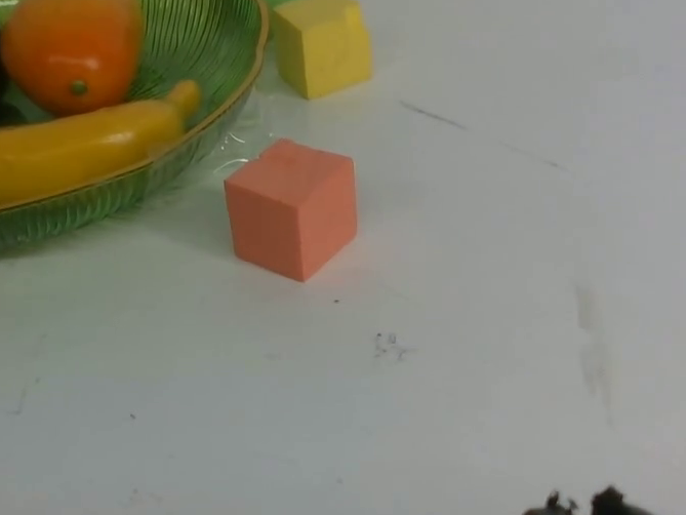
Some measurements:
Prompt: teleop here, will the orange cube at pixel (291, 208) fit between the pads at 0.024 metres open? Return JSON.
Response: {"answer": false}

